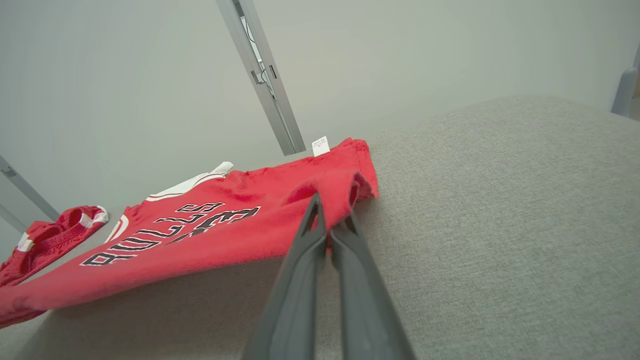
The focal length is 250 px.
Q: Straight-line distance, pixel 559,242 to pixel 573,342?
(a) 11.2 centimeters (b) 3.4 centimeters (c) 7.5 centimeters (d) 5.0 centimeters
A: c
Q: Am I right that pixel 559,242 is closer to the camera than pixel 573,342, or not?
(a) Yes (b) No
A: b
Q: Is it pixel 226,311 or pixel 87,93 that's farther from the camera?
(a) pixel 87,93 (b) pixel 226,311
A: a
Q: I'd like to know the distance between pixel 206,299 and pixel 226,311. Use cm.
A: 3.0 centimeters.
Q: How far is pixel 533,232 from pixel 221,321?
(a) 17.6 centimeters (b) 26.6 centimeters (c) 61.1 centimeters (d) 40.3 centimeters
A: b
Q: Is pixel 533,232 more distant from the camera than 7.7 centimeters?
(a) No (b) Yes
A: b
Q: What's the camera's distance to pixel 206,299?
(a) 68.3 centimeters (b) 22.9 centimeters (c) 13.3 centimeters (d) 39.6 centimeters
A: b
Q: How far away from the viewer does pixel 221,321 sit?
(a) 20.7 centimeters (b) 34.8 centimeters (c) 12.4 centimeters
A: a
